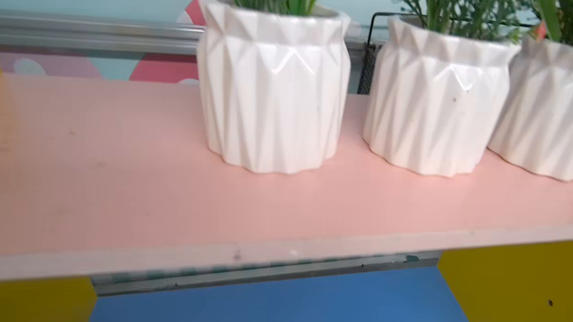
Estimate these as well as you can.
From the image, the width of the white pot at (275, 64) is estimated at 3.4 inches.
